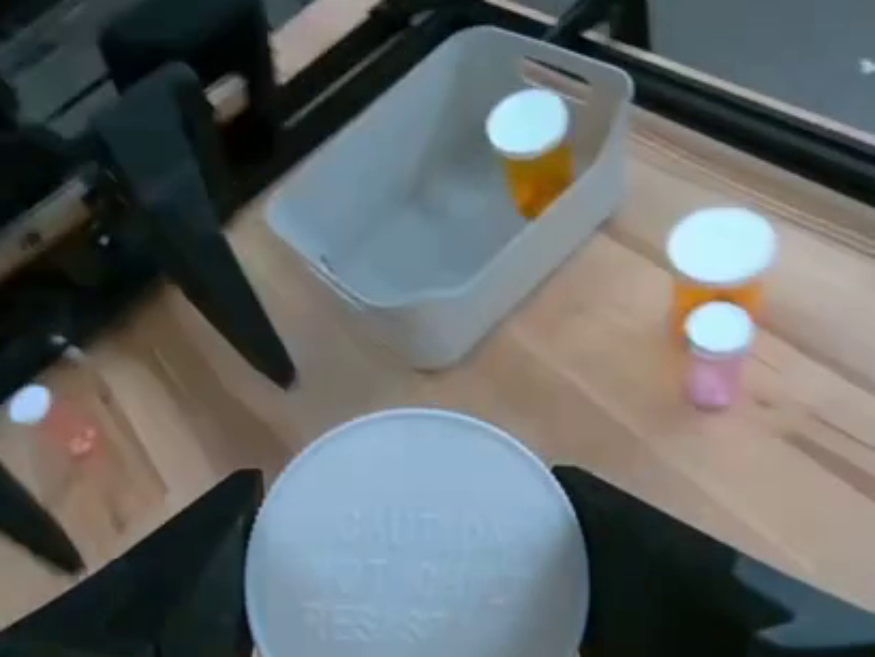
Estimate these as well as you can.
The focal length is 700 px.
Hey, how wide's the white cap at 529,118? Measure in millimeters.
47 millimeters
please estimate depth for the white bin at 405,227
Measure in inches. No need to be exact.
19 inches
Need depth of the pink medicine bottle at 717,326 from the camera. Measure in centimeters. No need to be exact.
31 centimeters
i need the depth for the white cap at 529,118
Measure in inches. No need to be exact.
16 inches
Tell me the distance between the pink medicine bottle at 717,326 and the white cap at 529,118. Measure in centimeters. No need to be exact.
17 centimeters
